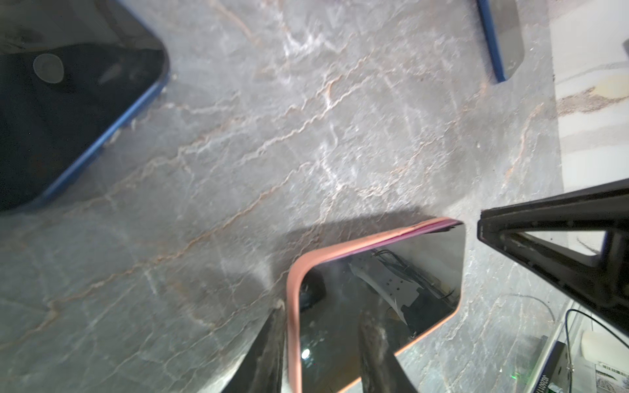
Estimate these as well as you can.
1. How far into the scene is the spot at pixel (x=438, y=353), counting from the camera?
Estimated at 18.1 cm.
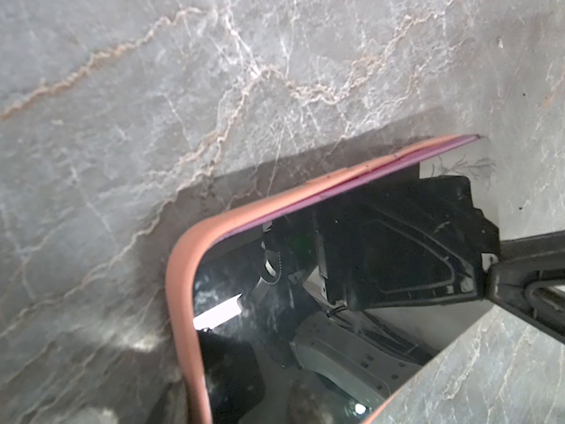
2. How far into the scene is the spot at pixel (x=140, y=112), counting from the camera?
Estimated at 8.7 cm.
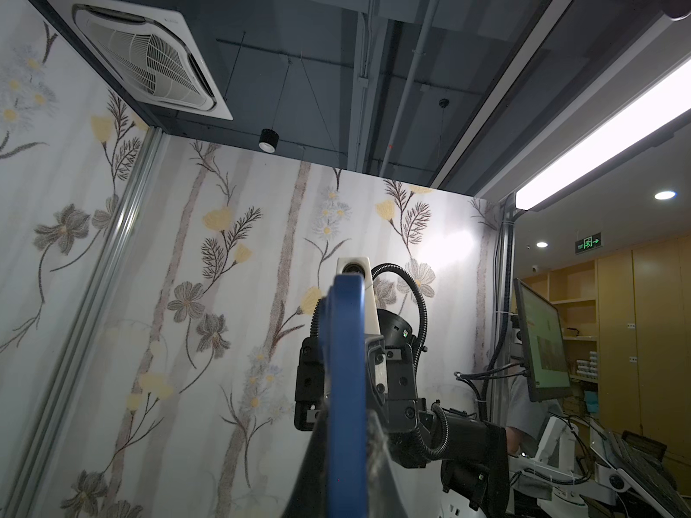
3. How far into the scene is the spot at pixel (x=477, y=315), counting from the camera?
Estimated at 78.4 cm.
